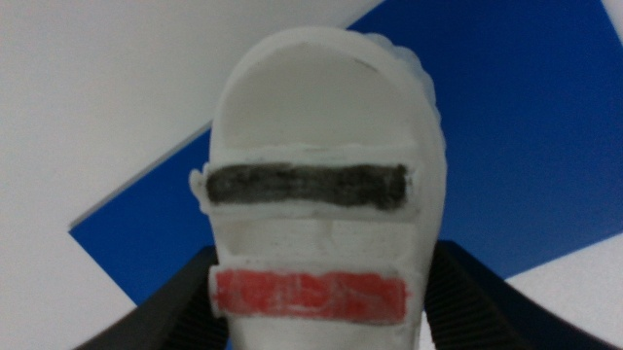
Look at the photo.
Q: What depth does the camera see the point at x=254, y=253 at? Round it. Answer in a sentence.
A: It's 9 cm away.
Q: Give an estimate of the distance between the mat at x=531, y=126 and the point at x=91, y=257. Round it. Tell me briefly. It may not be in the frame, in which case answer not visible.
A: ~18 cm
